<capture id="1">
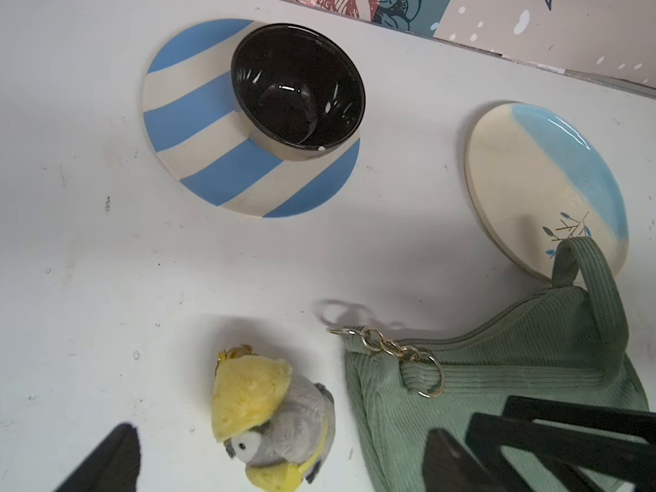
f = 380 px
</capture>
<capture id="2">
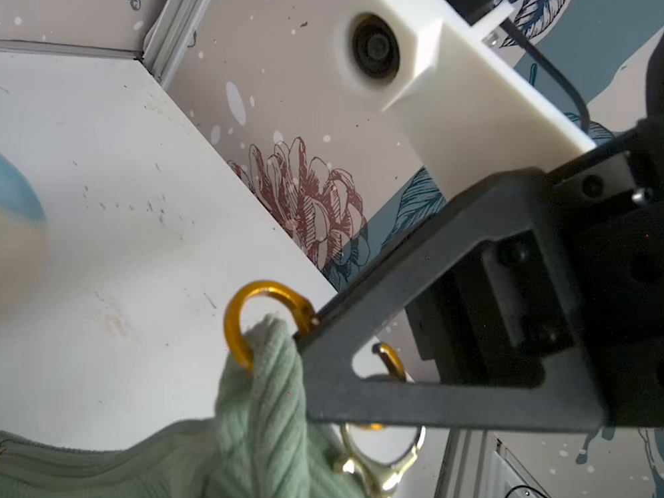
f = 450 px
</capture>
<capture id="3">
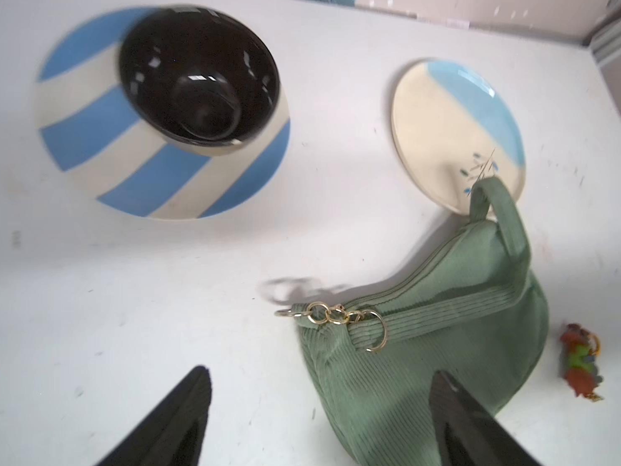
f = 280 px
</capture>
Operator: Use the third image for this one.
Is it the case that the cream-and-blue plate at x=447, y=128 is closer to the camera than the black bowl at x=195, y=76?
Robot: No
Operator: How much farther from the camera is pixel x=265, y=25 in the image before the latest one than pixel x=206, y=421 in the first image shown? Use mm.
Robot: 434 mm
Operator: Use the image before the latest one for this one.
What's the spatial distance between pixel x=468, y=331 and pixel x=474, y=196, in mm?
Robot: 40 mm
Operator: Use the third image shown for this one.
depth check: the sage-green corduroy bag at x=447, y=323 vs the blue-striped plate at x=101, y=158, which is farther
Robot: The sage-green corduroy bag
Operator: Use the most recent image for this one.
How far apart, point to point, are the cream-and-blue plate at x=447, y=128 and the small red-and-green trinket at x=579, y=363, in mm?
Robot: 297 mm
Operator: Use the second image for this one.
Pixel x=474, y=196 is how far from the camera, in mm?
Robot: 124 mm
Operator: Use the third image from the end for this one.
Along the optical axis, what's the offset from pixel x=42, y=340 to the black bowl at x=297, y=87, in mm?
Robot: 99 mm
